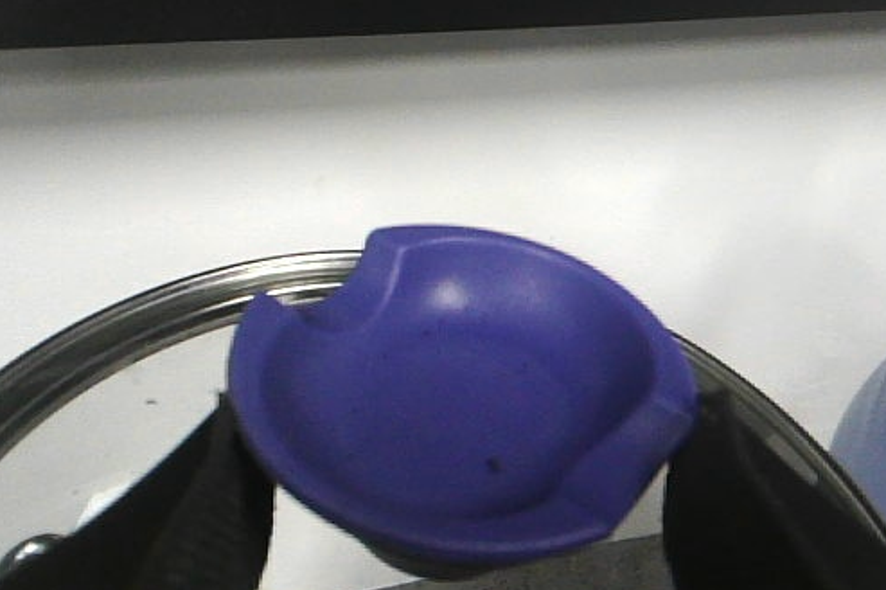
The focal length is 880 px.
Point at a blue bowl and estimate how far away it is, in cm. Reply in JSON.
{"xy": [480, 402], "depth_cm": 12.4}
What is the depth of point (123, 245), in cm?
34.6
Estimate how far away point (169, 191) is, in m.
0.342
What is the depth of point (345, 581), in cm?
45.5
